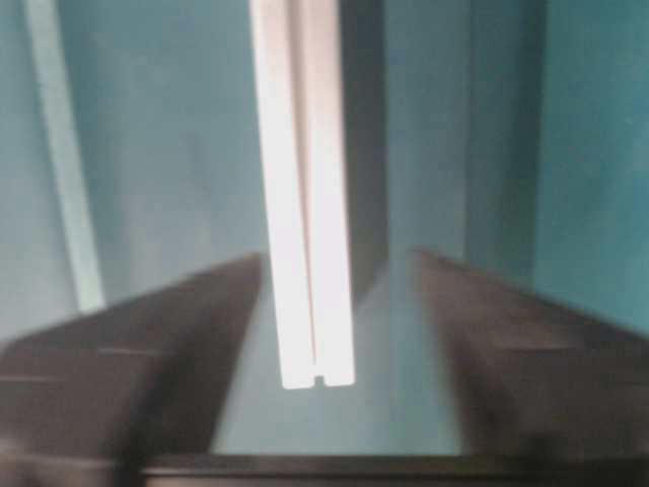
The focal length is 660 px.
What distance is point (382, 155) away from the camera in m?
0.301

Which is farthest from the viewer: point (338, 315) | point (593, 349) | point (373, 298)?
point (373, 298)

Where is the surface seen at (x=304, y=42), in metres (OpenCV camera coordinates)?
(-0.006, -0.074, 0.232)

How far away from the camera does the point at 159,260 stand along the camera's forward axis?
315 millimetres

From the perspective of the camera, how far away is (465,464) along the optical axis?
0.078 metres

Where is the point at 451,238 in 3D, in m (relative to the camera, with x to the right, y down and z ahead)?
(0.063, -0.007, 0.315)

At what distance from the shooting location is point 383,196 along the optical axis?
30.7 cm

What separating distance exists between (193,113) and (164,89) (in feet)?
0.051

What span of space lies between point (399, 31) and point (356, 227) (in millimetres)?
90

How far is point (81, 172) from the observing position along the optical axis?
30.0 cm

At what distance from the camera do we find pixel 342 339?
27.6 centimetres

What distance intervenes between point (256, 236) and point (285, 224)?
0.208 ft

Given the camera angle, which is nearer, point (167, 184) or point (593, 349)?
point (593, 349)

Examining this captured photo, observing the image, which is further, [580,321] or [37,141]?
[37,141]

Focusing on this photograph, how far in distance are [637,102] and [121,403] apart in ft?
0.934

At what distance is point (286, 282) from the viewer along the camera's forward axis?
0.262m

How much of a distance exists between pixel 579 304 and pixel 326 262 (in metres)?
0.146

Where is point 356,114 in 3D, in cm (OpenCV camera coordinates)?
(1.6, -6.2, 29.4)

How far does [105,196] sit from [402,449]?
201 millimetres

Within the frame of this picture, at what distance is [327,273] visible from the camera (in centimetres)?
26.2

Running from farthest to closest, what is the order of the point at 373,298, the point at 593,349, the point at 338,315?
1. the point at 373,298
2. the point at 338,315
3. the point at 593,349

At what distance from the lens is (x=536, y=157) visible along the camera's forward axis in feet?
0.994

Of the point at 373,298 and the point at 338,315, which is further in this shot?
the point at 373,298
